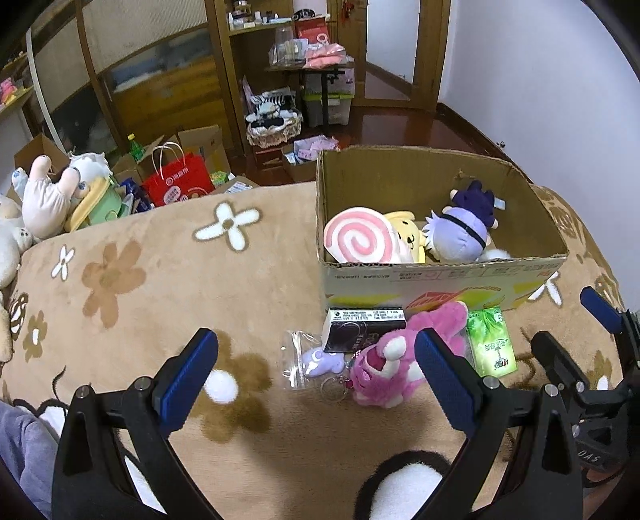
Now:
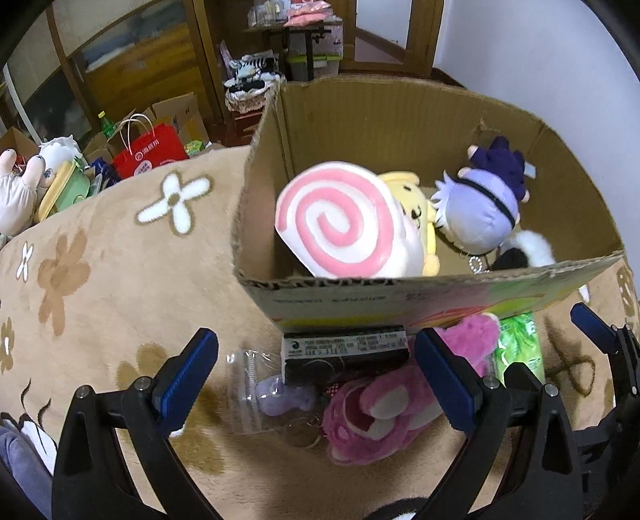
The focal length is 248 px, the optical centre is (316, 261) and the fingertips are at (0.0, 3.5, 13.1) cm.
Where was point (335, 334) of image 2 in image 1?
[360, 309]
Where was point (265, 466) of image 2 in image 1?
[303, 420]
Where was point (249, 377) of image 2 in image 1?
[297, 349]
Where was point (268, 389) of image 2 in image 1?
[311, 356]
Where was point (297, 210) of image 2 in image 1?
[338, 235]
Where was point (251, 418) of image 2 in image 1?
[296, 379]
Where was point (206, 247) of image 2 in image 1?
[259, 261]
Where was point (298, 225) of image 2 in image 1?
[339, 243]
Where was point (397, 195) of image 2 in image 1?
[397, 227]
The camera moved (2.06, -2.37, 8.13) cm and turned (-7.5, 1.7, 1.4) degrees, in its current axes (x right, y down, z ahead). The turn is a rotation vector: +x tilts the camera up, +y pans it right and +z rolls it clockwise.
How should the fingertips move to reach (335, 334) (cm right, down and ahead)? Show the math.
Same point in image 1: (360, 309)
Lens distortion: small
With the camera's turn undone = (360, 309) rotated by (7.5, -1.7, -1.4) degrees = (353, 275)
Shift in y = 275 - 334 = -59 px
Pixels from centre = 275 - 261 = 14 px
Depth = (focal length · move down - pixels from centre · move ahead) / shift = (248 · (-2.37) - 14 · 8.13) / (-59) = (-587.76 - 113.82) / (-59) = -701.58 / (-59) = 11.9 cm
Right of the camera = (x - centre x) · depth / focal length = (335 - 316) · 11.9 / 248 = 0.9 cm
Down from the camera = (y - centre y) · depth / focal length = (334 - 261) · 11.9 / 248 = 3.5 cm
From the fingertips = (right, down, depth) - fingertips = (0.9, 3.5, 11.9) - (0.0, 3.5, 13.1) = (0.9, 0.0, -1.2) cm
Between the fingers? yes
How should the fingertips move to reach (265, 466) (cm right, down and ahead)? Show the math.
Same point in image 1: (303, 420)
Lens distortion: too large to triangulate
Depth ≈ 12.2 cm
Right of the camera ≈ -3.4 cm
Down from the camera ≈ 13.9 cm
From the fingertips = (right, down, depth) - fingertips = (-3.4, 13.9, 12.2) - (0.0, 3.5, 13.1) = (-3.4, 10.4, -0.9) cm
Between the fingers? no
